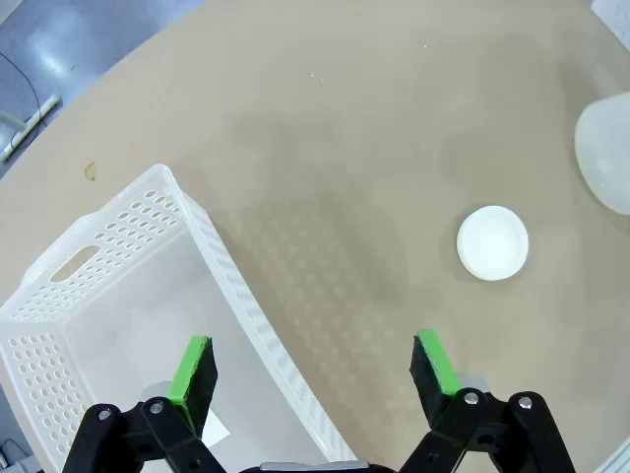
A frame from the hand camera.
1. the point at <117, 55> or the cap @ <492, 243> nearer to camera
cap @ <492, 243>
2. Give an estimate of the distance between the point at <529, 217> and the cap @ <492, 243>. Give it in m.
0.043
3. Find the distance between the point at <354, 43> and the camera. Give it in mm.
272
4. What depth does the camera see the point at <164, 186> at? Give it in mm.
207
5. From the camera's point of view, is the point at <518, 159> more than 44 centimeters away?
No.
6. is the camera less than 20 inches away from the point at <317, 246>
Yes.
